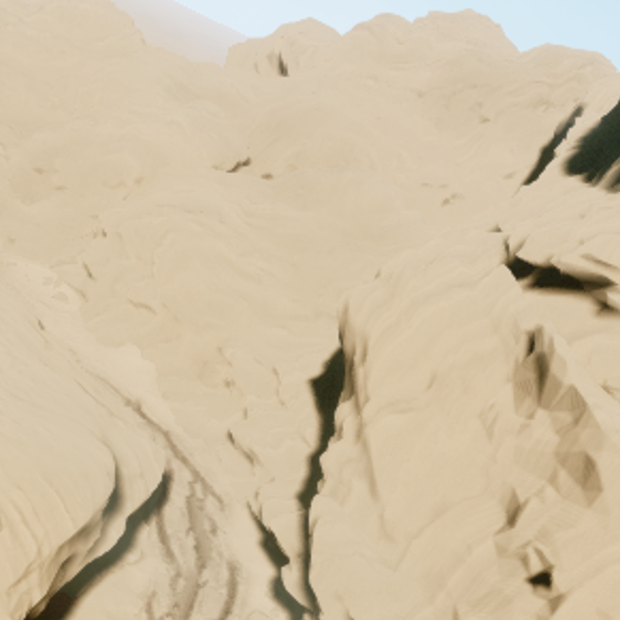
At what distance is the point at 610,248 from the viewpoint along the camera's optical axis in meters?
20.9

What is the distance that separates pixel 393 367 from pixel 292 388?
13.1m

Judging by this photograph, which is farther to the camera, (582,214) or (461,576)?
(582,214)

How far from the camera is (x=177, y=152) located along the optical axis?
4696cm

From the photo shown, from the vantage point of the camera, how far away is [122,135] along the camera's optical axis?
46768 mm

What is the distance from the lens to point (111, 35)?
5596 cm

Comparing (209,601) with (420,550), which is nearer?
(420,550)

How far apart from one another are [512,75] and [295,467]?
3799 cm

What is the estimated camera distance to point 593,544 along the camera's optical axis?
54.3 ft

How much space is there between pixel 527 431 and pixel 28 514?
14982 millimetres

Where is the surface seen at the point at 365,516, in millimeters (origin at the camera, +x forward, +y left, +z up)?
(23388, -1916, -7334)

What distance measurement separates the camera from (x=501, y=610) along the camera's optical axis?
1795 cm

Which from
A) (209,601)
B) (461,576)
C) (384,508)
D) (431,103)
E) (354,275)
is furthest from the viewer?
(431,103)

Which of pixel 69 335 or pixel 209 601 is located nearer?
pixel 209 601

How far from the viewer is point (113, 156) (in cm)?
4610

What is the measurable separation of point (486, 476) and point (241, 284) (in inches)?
917

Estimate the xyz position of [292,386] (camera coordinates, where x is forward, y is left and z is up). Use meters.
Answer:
(36.06, 0.97, -4.23)

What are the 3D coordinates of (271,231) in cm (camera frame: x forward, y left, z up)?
(4348, 250, 471)

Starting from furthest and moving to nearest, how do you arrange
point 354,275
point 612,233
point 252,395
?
point 354,275
point 252,395
point 612,233

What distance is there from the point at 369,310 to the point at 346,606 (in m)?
10.6

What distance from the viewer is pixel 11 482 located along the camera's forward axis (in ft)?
63.9

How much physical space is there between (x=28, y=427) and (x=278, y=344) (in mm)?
19825

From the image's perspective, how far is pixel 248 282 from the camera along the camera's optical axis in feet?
136
